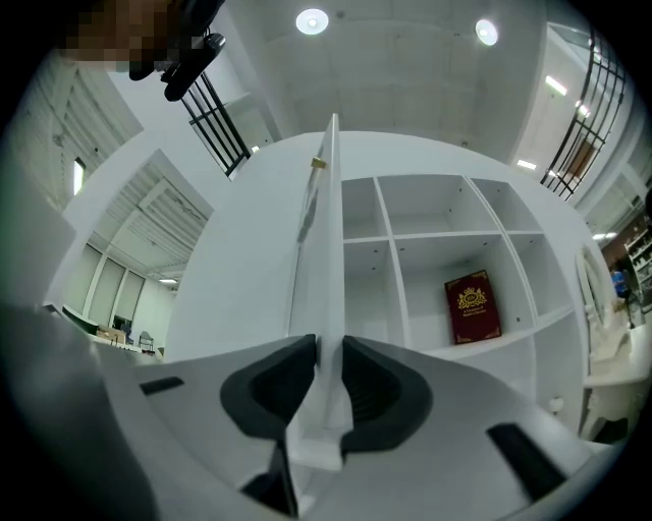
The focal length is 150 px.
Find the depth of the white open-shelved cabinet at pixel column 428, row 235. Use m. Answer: 0.400 meters
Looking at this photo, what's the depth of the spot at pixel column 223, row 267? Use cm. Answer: 87.5 centimeters
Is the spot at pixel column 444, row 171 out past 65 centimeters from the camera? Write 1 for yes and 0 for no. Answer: 1
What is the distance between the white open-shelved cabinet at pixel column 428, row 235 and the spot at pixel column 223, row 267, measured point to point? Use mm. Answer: 1079 millimeters
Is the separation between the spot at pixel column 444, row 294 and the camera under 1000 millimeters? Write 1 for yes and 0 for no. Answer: 1
